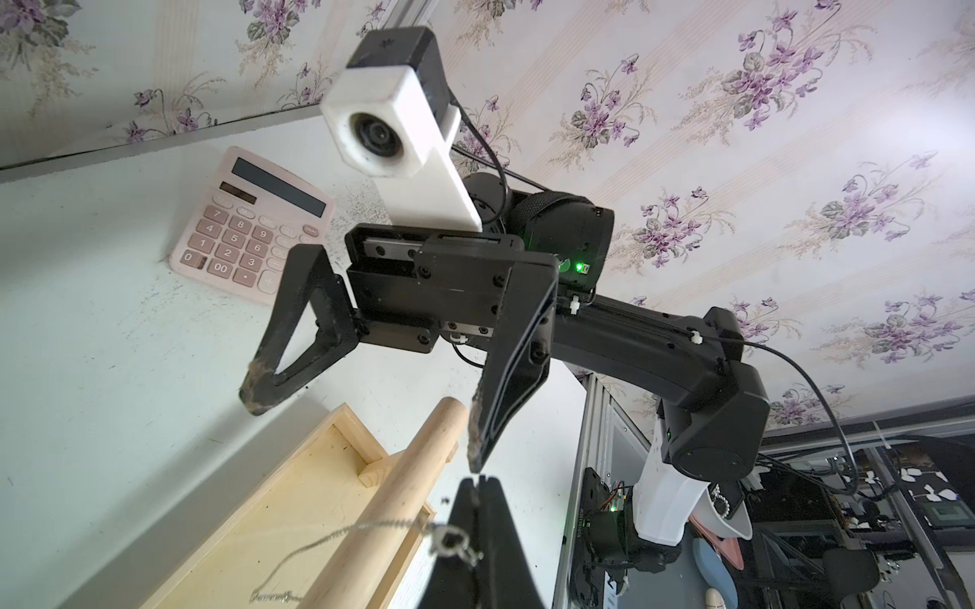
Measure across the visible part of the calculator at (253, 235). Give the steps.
Actual span ≈ 14.7 cm
Edges: (225, 289), (288, 171)
Apparent span = √((288 − 225)² + (289 − 171)²) = 134 px
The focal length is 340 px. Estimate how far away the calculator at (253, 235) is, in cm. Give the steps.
Distance = focal length × actual span ÷ apparent span = 340 × 14.7 ÷ 134 = 37.3 cm
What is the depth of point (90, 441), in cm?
24.7
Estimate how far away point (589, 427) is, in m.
0.705
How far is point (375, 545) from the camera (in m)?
0.121
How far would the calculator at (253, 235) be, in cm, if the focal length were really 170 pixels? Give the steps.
Distance = focal length × actual span ÷ apparent span = 170 × 14.7 ÷ 134 = 18.6 cm
